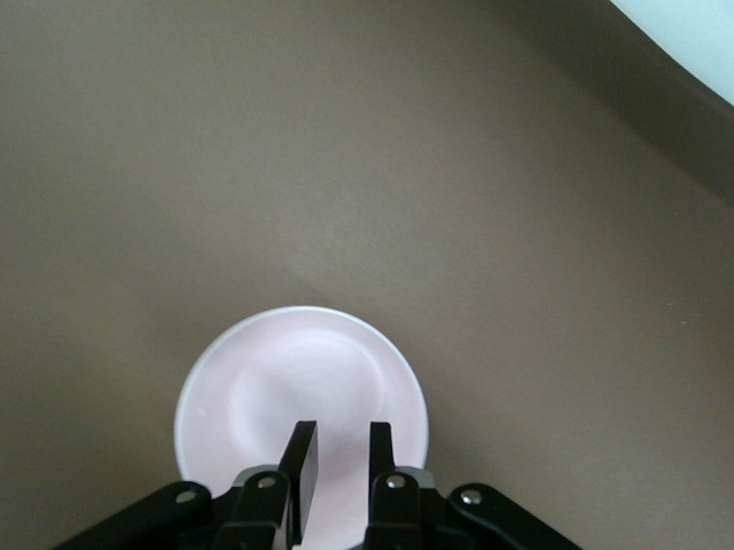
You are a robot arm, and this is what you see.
The white bowl at pixel (289,366), left of the hand or right of it?
Pretty sure it's left.
